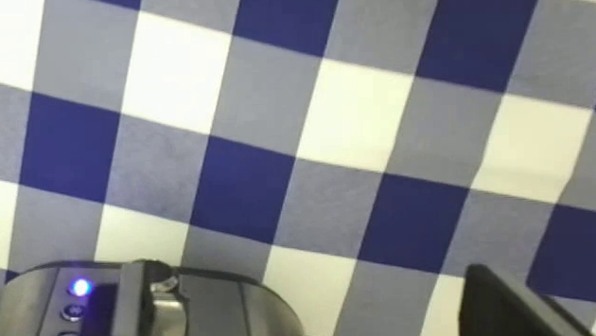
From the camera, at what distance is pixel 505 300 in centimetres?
15.5

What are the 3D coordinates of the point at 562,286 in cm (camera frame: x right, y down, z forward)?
(12.1, 5.6, 34.5)

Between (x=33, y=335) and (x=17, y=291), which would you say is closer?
(x=33, y=335)

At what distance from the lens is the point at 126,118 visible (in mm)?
296

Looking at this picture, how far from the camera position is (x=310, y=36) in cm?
29.9

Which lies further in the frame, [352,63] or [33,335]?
[352,63]

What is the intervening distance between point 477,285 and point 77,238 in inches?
7.78

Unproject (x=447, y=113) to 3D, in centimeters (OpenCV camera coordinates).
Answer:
(6.2, -2.3, 31.6)

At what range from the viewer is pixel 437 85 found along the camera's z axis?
12.29 inches

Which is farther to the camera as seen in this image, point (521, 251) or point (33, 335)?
point (521, 251)

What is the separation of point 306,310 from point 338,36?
0.414 ft

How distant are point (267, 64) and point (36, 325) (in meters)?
0.143

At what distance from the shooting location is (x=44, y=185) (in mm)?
298

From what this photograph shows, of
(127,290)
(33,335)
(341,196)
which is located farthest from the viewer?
(341,196)

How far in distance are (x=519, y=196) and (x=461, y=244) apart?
33mm

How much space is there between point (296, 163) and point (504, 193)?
0.094 metres

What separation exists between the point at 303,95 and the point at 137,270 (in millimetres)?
168

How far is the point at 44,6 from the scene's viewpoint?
0.279 m

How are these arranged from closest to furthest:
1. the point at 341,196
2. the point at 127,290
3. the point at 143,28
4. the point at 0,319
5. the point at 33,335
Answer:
1. the point at 127,290
2. the point at 33,335
3. the point at 0,319
4. the point at 143,28
5. the point at 341,196

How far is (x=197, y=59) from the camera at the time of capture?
0.294 metres

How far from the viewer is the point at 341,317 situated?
33.4 cm

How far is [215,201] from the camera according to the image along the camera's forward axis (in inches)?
12.24

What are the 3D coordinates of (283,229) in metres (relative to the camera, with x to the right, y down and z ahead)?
(-0.007, 0.028, 0.319)
